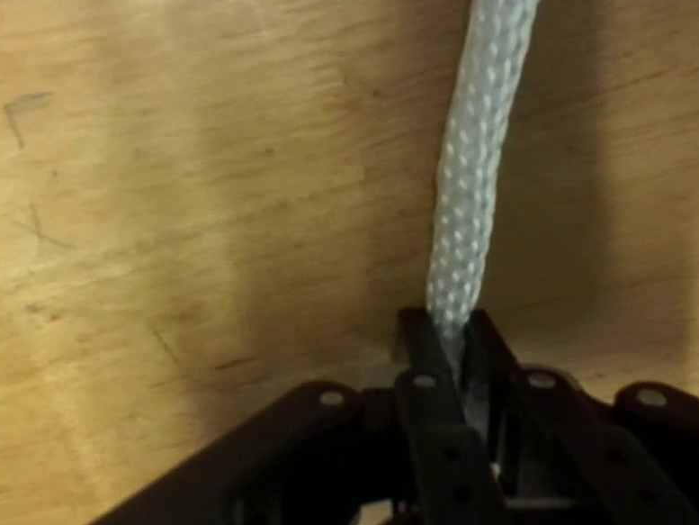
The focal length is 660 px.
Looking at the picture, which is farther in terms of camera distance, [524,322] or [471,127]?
[524,322]

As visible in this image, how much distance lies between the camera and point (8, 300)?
0.17 m

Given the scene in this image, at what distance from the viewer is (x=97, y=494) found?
18.3cm

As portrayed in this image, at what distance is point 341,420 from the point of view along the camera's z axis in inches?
4.48

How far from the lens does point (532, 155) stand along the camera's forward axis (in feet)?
0.53

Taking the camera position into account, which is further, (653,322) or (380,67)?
(653,322)

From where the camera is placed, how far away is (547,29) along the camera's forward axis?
0.15 meters

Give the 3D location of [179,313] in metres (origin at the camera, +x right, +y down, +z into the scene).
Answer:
(-0.044, 0.013, 0.169)

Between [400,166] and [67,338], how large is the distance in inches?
3.81

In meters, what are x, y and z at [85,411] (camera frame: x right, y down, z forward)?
(-0.071, 0.040, 0.175)

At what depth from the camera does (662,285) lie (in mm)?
172

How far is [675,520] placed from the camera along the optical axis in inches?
3.32

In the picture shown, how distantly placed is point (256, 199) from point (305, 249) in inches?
0.69

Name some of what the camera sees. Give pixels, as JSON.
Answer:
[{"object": "white braided rope", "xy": [480, 116]}]

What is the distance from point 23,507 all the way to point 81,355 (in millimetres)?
51

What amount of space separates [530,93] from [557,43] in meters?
0.01

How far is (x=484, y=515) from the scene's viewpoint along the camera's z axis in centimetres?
8.5
